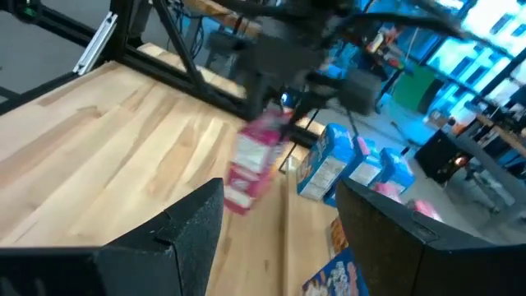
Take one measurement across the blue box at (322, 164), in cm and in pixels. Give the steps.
True size ≈ 13.8 cm
Edges: (302, 195), (347, 130)
Size in pixels = sqrt((347 - 302)^2 + (195 - 130)^2) = 79 px
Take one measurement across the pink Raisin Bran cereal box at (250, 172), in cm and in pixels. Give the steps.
True size ≈ 13.9 cm
Edges: (237, 212), (271, 110)
Size in pixels = sqrt((271 - 237)^2 + (212 - 110)^2) = 108 px
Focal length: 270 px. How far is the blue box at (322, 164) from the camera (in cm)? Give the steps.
Distance from the camera = focal length * true size / size in pixels = 270 * 13.8 / 79 = 47.2 cm
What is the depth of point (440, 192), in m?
2.855
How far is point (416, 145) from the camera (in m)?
3.534
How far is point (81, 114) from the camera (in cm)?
46.2
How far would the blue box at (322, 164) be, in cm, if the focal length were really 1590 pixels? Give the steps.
Distance from the camera = focal length * true size / size in pixels = 1590 * 13.8 / 79 = 277.7 cm
